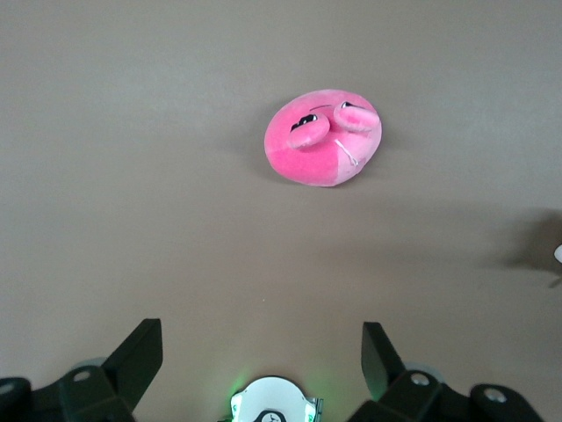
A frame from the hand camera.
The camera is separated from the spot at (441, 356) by 680 millimeters.
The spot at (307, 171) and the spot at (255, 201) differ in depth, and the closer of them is the spot at (307, 171).
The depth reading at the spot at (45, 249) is 690 millimeters.
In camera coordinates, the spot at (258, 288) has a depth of 675 millimeters.
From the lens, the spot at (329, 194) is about 633 millimeters away.
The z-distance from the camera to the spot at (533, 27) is 561 millimeters.
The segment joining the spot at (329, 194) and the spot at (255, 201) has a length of 140 millimeters.
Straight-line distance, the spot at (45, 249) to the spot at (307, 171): 568 millimeters.
